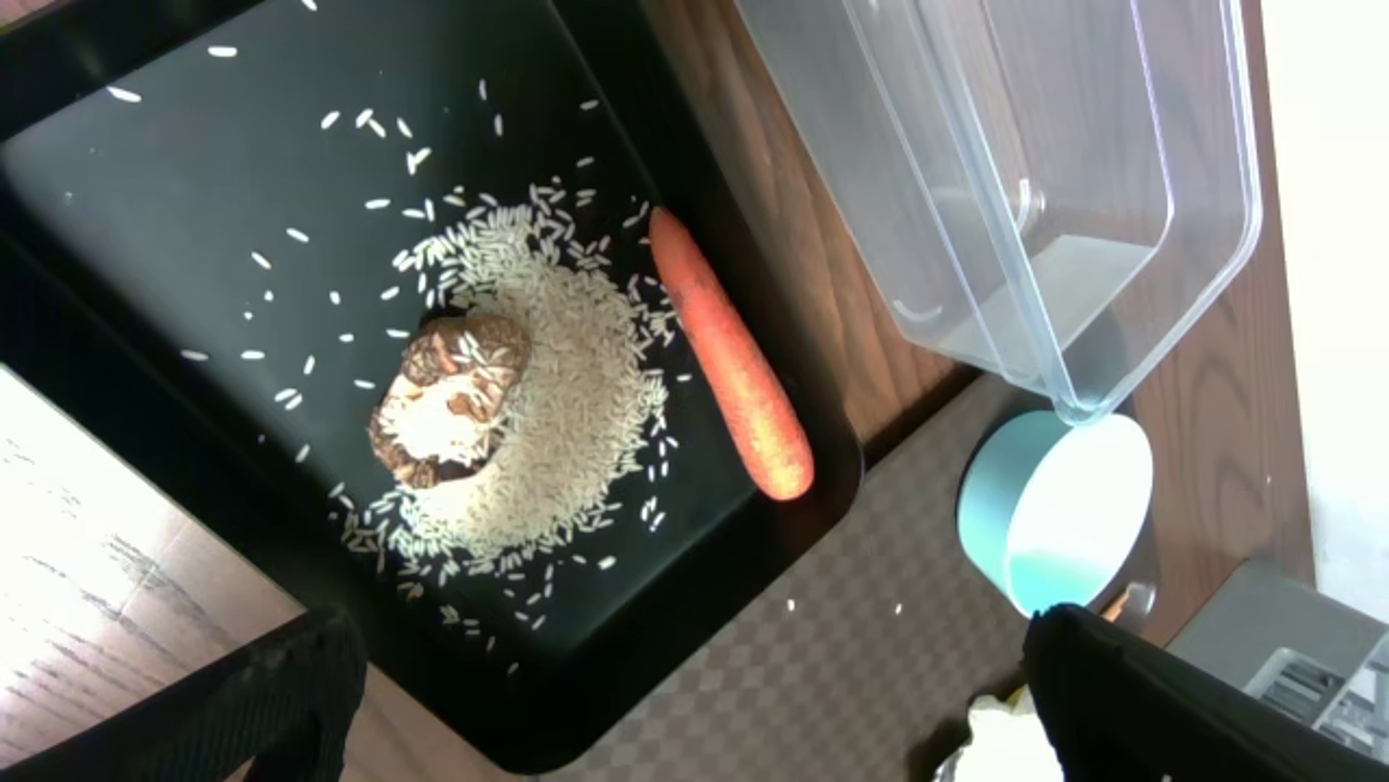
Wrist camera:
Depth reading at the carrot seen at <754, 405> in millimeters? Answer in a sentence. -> From the look of it, the carrot seen at <754, 405> is 287 millimetres from the camera.
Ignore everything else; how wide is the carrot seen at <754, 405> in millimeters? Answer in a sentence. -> Side to side, the width of the carrot seen at <754, 405> is about 22 millimetres.
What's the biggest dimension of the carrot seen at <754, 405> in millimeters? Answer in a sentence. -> The span of the carrot seen at <754, 405> along its longest direction is 133 millimetres.
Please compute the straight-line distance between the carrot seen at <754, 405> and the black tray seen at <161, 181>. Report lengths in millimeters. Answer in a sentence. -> Measured point to point, the carrot seen at <754, 405> and the black tray seen at <161, 181> are 206 millimetres apart.
